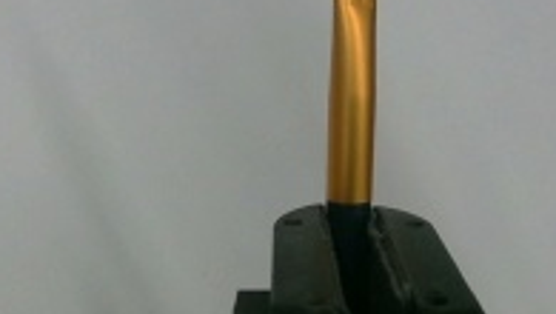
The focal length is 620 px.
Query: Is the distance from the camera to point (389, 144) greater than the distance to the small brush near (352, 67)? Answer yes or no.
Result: yes
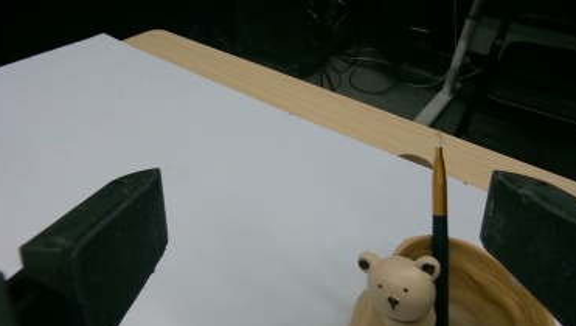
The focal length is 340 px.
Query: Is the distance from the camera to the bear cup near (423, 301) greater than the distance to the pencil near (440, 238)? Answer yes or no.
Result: no
